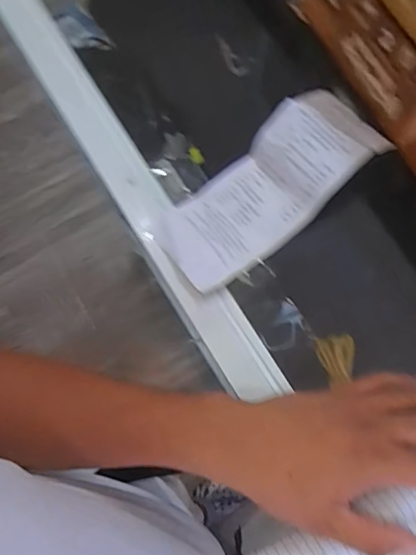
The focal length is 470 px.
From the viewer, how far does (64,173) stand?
1693 millimetres

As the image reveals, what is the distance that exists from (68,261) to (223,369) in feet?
4.382

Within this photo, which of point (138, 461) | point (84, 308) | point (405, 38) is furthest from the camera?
point (84, 308)

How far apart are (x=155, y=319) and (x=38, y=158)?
0.667 meters

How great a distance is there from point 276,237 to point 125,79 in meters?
0.507

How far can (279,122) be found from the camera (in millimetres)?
398

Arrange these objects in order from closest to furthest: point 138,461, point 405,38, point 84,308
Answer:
point 138,461, point 405,38, point 84,308

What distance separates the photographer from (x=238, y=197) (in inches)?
15.89

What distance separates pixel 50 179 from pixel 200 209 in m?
1.422

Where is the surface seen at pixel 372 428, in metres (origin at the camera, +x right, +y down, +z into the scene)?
(0.102, 0.094, 0.272)

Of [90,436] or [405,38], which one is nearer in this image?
[90,436]

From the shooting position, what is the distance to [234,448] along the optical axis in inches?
11.03

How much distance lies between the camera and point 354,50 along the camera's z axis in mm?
412

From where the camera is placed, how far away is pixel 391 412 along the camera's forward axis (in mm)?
280

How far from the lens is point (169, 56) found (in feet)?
2.485

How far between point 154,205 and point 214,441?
207mm

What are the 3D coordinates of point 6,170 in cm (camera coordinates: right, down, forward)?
(-66.1, -33.7, 171.9)

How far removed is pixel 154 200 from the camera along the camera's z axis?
0.411 meters

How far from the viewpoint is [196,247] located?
0.388m

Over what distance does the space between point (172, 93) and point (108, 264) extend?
885mm

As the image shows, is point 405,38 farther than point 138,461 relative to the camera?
Yes

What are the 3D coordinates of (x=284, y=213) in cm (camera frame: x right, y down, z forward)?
(6.4, -4.9, 38.9)
